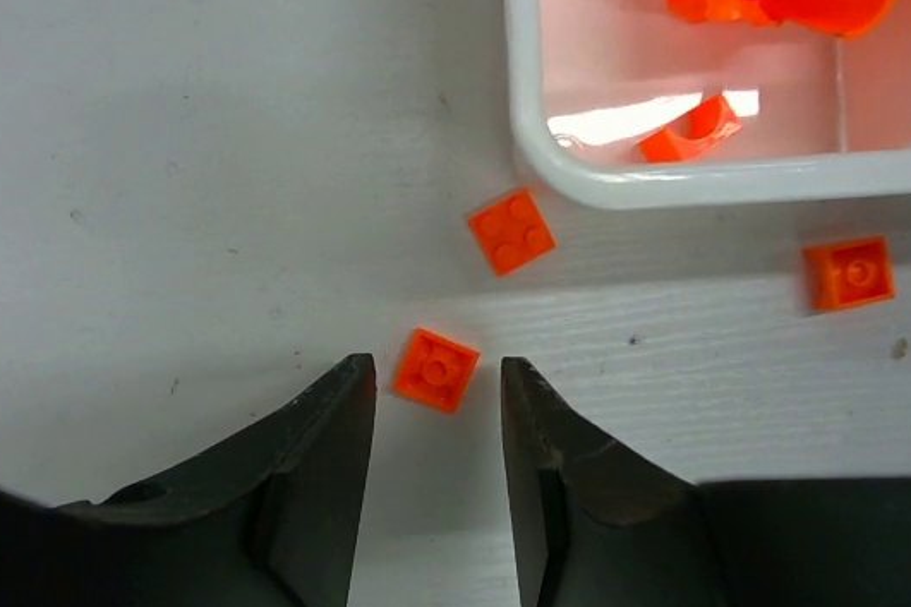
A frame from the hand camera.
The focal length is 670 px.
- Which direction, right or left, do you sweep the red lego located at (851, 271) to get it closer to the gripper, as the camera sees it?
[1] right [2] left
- [2] left
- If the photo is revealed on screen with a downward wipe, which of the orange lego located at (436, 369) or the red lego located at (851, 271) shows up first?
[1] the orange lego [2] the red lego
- [2] the red lego
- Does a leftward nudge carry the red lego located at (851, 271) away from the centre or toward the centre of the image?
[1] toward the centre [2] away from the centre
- [1] toward the centre
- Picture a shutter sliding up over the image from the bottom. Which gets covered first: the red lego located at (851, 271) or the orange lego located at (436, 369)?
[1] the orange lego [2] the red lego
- [1] the orange lego
